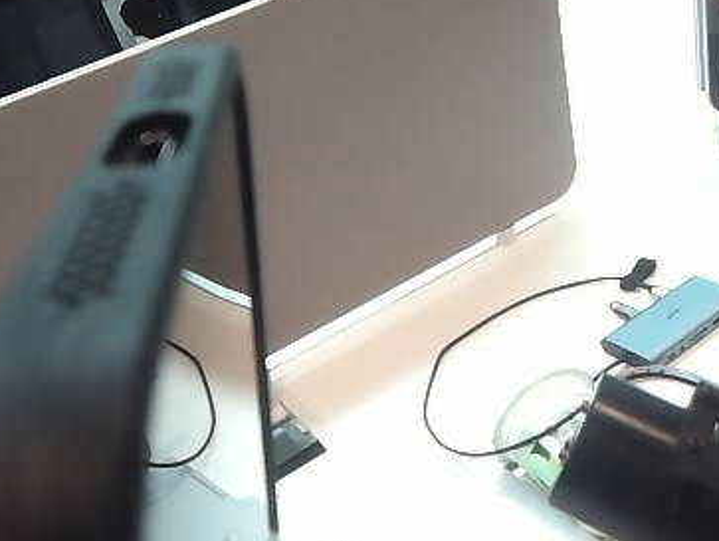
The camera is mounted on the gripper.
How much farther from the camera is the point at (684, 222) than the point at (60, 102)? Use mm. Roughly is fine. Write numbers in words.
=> Two hundred seventy-five millimetres
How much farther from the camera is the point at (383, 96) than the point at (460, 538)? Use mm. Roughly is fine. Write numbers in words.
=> One hundred eighty-one millimetres
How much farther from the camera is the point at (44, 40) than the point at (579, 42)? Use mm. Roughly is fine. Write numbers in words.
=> Five hundred ninety-one millimetres
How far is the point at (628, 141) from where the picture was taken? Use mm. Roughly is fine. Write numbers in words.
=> One thousand one hundred forty-two millimetres
